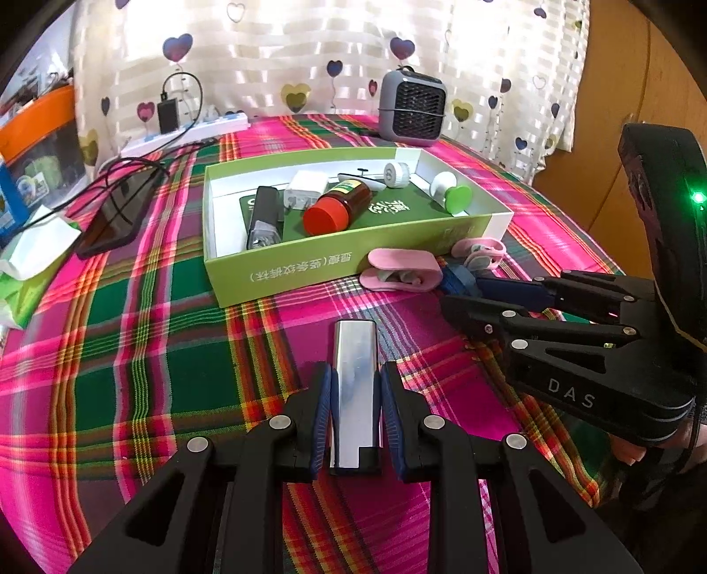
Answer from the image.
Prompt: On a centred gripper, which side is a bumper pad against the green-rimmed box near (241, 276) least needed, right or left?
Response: right

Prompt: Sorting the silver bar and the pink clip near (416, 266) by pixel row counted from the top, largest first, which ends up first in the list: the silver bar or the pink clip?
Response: the silver bar

